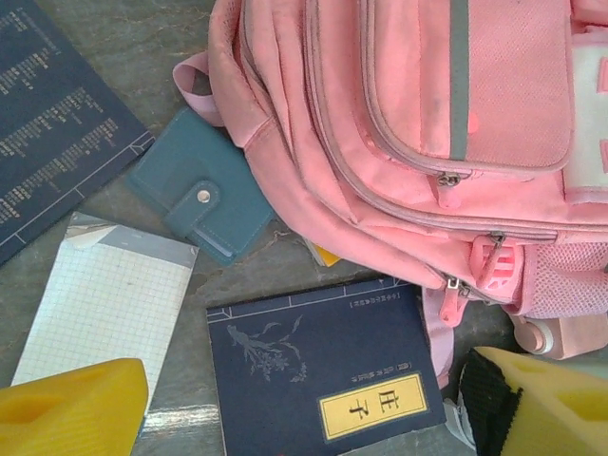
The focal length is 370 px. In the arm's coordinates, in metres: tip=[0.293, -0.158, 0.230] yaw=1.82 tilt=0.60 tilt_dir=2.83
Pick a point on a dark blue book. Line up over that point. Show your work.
Dark blue book: pixel (47, 133)
Spot straight below the gripper: (216, 285)
Gap right in the image ≈ -0.118 m
Gap up in the image ≈ 0.114 m
Image right, in the arm's axes = (cos(yaw), sin(yaw)) = (cos(1.82), sin(1.82)) = (-0.247, 0.969)
Image up, in the arm's axes = (-sin(yaw), cos(yaw)) = (-0.969, -0.247)
Move = gap right · image right + gap up · image up = -0.118 · (-0.247, 0.969) + 0.114 · (-0.969, -0.247) = (-0.081, -0.142) m
New position = tip + move = (0.293, -0.158) + (-0.081, -0.142) = (0.212, -0.300) m
Distance to move = √((-0.081)² + (-0.142)²) = 0.163 m
Lined up before moving (within 0.02 m)? 0.163 ≥ 0.02, so no
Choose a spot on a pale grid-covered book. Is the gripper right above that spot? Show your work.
Pale grid-covered book: pixel (104, 300)
Spot straight below the gripper: (216, 285)
Gap right in the image ≈ -0.079 m
Gap up in the image ≈ -0.006 m
Image right, in the arm's axes = (cos(yaw), sin(yaw)) = (cos(1.82), sin(1.82)) = (-0.247, 0.969)
Image up, in the arm's axes = (-sin(yaw), cos(yaw)) = (-0.969, -0.247)
Move = gap right · image right + gap up · image up = -0.079 · (-0.247, 0.969) + (-0.006) · (-0.969, -0.247) = (0.025, -0.075) m
New position = tip + move = (0.293, -0.158) + (0.025, -0.075) = (0.318, -0.233) m
Distance to move = √(0.025² + (-0.075)²) = 0.079 m
Lined up (within 0.02 m)? 0.079 ≥ 0.02, so no
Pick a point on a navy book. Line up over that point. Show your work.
Navy book: pixel (324, 376)
Spot straight below the gripper: (216, 285)
Gap right in the image ≈ 0.084 m
Gap up in the image ≈ -0.077 m
Image right, in the arm's axes = (cos(yaw), sin(yaw)) = (cos(1.82), sin(1.82)) = (-0.247, 0.969)
Image up, in the arm's axes = (-sin(yaw), cos(yaw)) = (-0.969, -0.247)
Move = gap right · image right + gap up · image up = 0.084 · (-0.247, 0.969) + (-0.077) · (-0.969, -0.247) = (0.054, 0.100) m
New position = tip + move = (0.293, -0.158) + (0.054, 0.100) = (0.347, -0.058) m
Distance to move = √(0.054² + 0.100²) = 0.114 m
Lined up before moving (within 0.02 m)? 0.114 ≥ 0.02, so no
